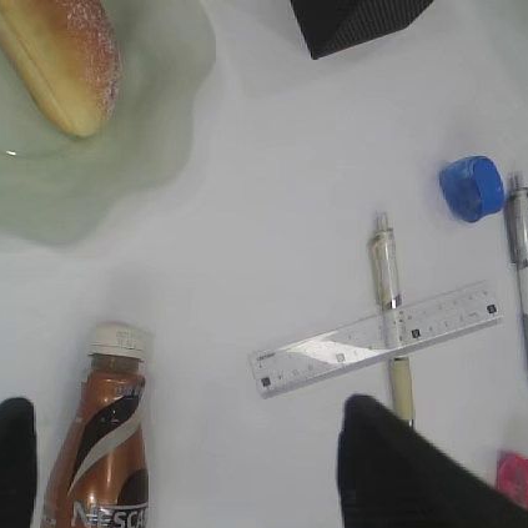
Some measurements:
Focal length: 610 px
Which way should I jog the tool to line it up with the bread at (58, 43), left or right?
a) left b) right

a)

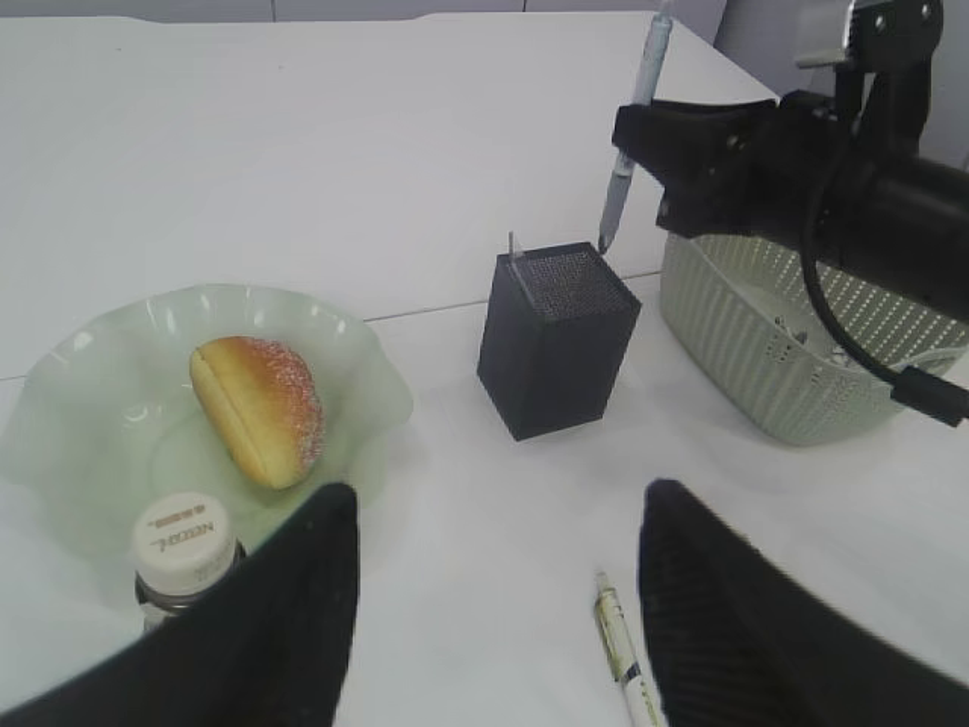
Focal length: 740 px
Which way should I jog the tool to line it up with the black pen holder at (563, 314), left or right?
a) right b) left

a)

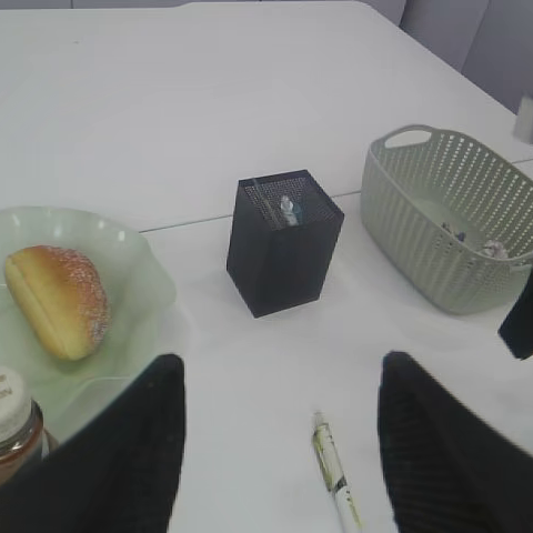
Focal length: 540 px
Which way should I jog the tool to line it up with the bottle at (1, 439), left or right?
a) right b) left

b)

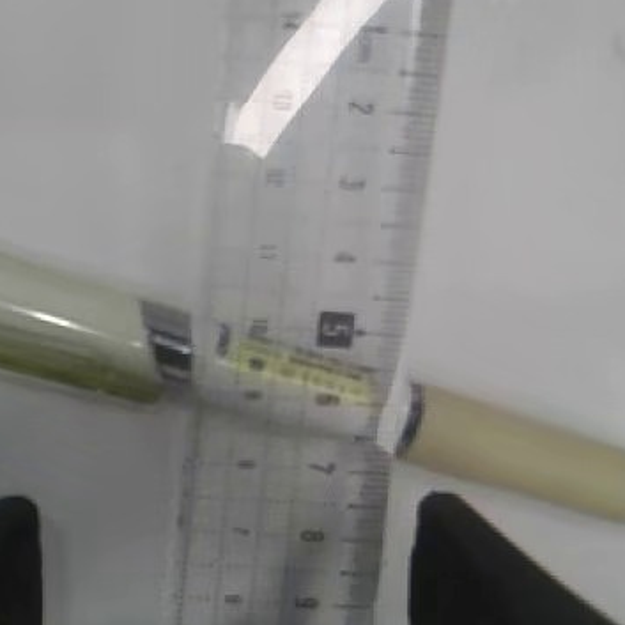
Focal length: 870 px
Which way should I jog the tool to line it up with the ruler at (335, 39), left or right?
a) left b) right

b)

